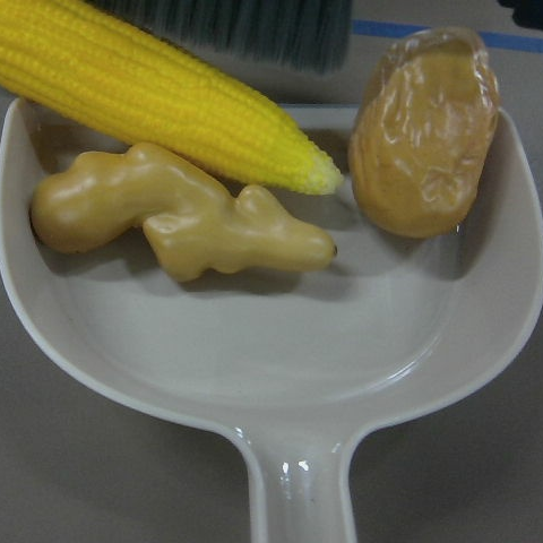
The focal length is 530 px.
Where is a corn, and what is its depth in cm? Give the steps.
Location: (63, 55)
Edges: (109, 135), (154, 36)
Span in pixels = √((154 − 109)² + (135 − 36)²) = 109 px
True span ≈ 4.7 cm
Distance = focal length × true span ÷ span in pixels = 530 × 4.7 ÷ 109 = 22.9 cm
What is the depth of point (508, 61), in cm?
29.2
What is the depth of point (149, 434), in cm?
22.7
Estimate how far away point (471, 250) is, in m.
0.250
